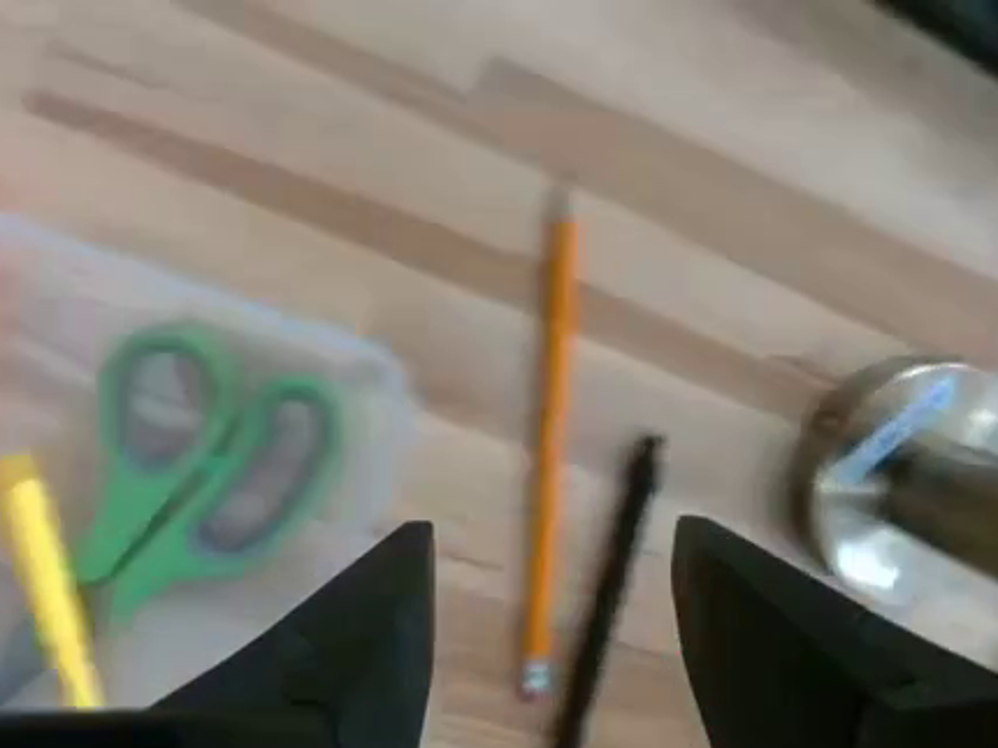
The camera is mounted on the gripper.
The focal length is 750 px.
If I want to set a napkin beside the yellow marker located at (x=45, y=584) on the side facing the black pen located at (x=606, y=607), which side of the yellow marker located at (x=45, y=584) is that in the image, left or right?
Right

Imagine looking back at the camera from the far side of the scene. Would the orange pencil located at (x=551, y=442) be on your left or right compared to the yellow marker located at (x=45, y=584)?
Left

